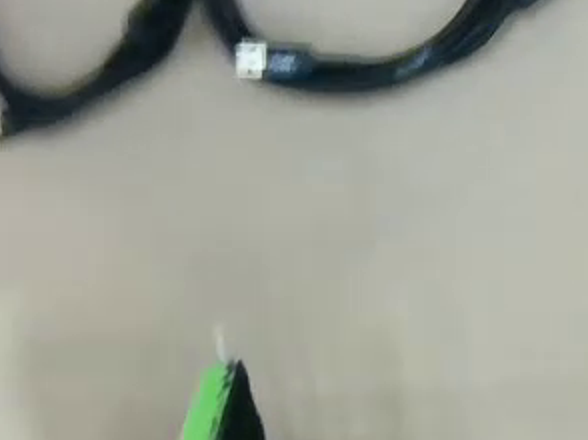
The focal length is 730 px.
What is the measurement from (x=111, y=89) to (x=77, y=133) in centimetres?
4.1

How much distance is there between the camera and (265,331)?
37.5 cm

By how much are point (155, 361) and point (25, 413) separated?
4.65 inches

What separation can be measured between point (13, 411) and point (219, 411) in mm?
376

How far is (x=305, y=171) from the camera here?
35.0 centimetres

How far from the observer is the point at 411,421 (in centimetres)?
36.0

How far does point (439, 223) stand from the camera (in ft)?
1.10

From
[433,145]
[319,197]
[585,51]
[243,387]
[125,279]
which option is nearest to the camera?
[243,387]

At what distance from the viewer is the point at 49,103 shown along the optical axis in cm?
37.2

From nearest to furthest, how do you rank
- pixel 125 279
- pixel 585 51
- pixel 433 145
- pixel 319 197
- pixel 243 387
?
pixel 243 387 < pixel 585 51 < pixel 433 145 < pixel 319 197 < pixel 125 279

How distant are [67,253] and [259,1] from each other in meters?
0.18

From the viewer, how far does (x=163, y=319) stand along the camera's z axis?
1.292ft

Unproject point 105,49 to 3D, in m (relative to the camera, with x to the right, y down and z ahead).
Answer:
(-0.102, -0.090, 0.372)

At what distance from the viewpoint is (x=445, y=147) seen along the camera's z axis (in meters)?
0.33

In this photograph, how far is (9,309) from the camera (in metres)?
0.43

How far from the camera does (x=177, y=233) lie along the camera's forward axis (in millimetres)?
379

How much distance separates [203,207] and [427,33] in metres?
0.14

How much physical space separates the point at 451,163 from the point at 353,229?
57 millimetres

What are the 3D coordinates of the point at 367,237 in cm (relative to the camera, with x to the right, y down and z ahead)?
(3.5, 0.8, 34.7)

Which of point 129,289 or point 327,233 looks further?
point 129,289

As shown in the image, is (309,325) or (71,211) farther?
(71,211)

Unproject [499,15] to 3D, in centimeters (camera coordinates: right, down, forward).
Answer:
(8.8, -8.8, 29.6)
